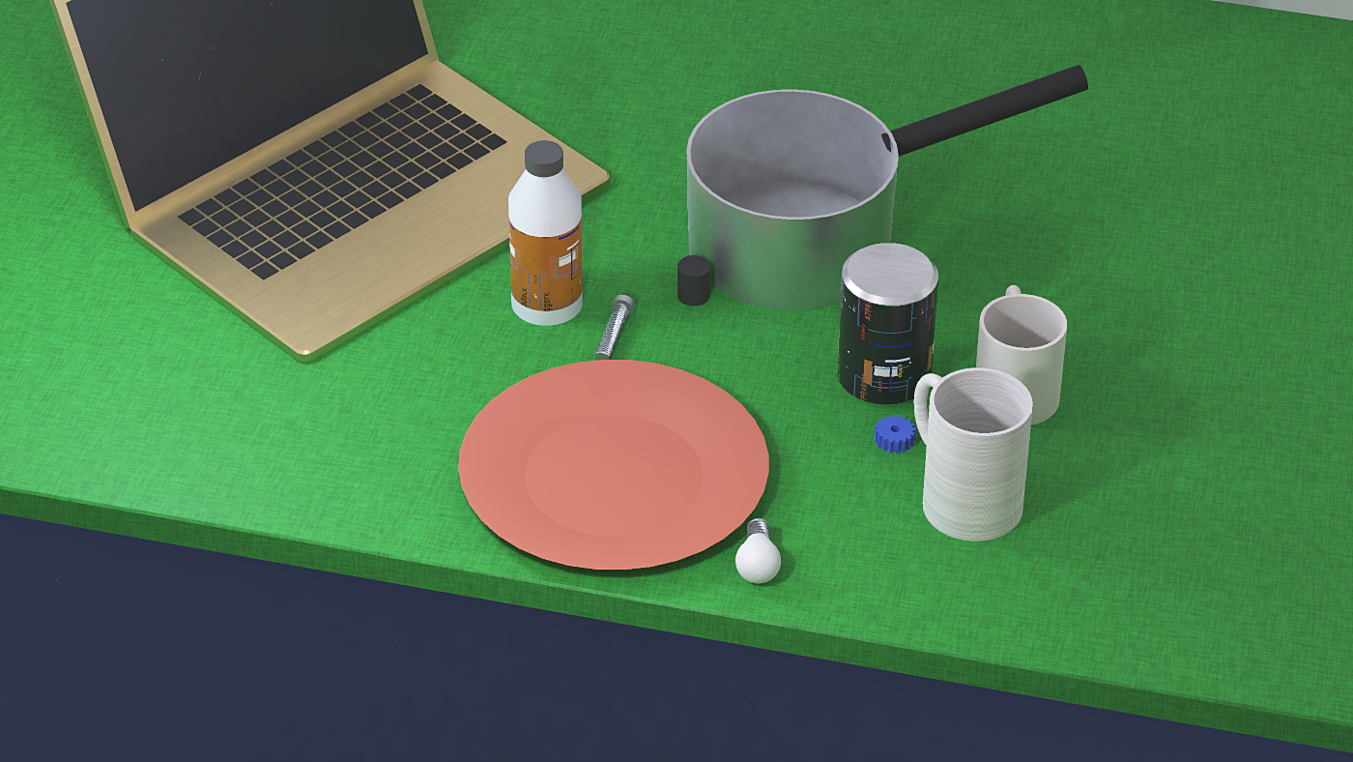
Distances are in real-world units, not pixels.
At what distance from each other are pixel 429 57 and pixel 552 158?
361mm

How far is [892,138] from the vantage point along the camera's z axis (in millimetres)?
2995

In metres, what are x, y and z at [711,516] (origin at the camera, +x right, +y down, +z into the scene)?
(0.026, 0.102, 2.782)

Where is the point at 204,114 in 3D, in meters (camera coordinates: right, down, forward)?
(-0.389, -0.219, 3.062)

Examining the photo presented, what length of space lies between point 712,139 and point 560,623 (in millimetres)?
1011

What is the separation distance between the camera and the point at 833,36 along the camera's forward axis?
3.260 m

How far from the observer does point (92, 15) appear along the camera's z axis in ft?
9.755

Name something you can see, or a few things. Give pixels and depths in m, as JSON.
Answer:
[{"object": "bolt", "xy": [615, 325], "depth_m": 2.943}, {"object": "mug", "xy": [974, 451], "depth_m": 2.722}]

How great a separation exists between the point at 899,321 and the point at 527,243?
11.98 inches

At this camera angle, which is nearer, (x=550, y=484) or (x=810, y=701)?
(x=550, y=484)

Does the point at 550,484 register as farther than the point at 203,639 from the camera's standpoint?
No

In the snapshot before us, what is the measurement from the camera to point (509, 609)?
12.927ft

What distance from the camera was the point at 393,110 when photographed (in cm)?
315.3

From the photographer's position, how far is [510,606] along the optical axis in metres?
3.943

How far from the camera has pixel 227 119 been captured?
3078mm

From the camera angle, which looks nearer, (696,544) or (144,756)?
(696,544)

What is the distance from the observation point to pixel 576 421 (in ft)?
9.425

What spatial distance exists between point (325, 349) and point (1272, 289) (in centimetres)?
76.4
